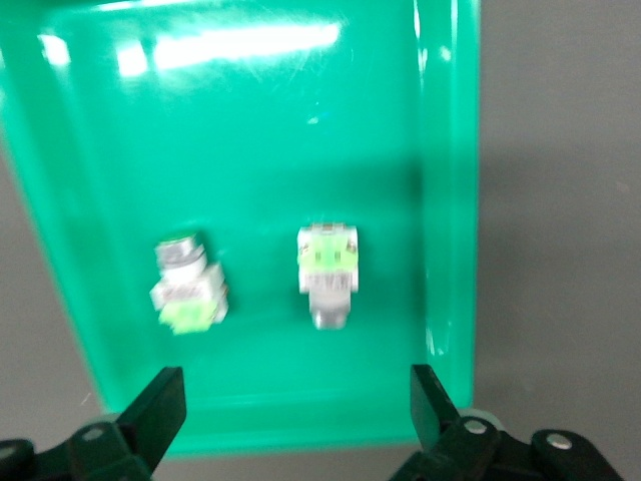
**What is the distance that the fingertips are from the green tray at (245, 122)? Report lengths in cm.**
16.1 centimetres

